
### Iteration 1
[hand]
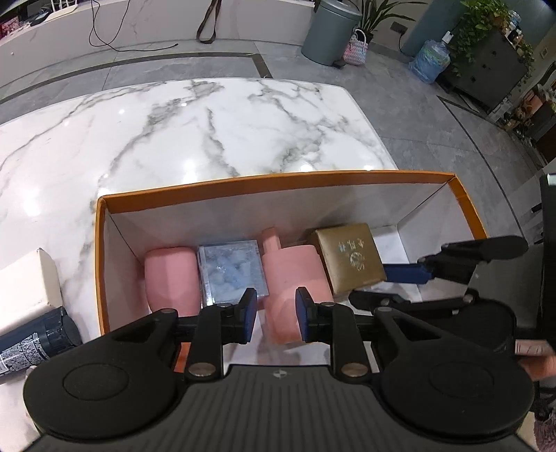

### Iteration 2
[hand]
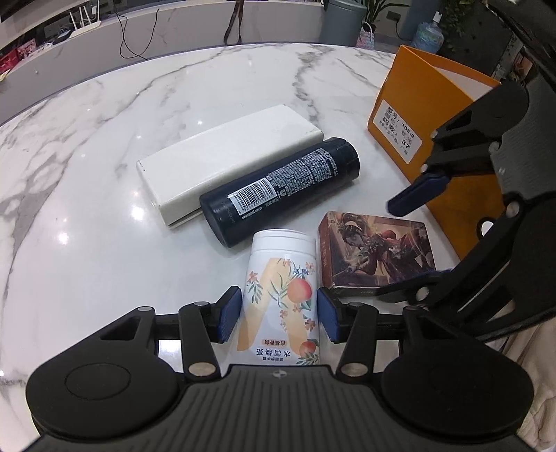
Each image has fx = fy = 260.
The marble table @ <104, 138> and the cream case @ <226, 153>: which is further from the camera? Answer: The marble table
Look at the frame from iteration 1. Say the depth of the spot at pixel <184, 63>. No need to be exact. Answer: 1014 millimetres
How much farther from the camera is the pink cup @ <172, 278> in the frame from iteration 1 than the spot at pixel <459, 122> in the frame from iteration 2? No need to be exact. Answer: 46 millimetres
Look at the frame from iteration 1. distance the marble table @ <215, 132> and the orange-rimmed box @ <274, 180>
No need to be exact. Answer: 200 millimetres
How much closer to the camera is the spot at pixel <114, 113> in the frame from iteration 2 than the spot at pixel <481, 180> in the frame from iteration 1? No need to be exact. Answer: 1049 millimetres
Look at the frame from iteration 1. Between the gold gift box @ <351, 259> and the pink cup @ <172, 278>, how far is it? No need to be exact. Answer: 148 millimetres
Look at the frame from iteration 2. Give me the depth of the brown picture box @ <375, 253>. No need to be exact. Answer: 172 millimetres
